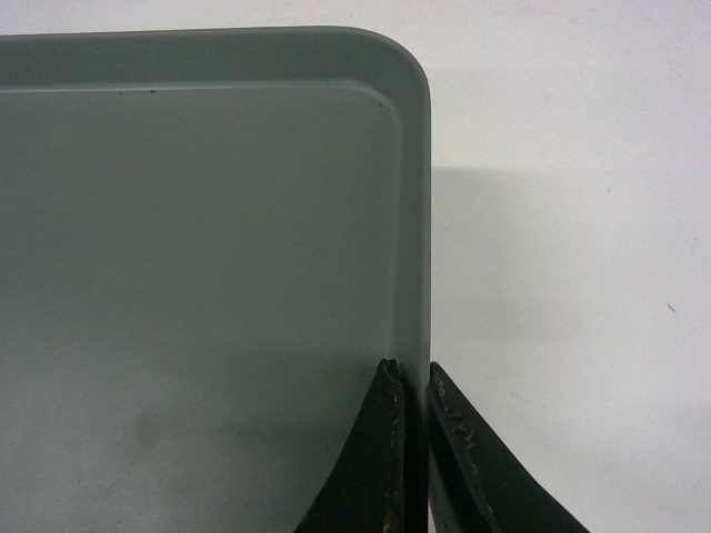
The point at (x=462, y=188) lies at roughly 8.7 in from the camera.
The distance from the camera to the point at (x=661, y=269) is 7.6 in.
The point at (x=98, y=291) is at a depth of 4.8 in.
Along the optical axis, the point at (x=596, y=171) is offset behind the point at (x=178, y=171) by 3.1 in.
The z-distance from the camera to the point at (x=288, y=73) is 5.9 in.
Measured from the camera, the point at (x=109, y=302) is 4.8 in away.
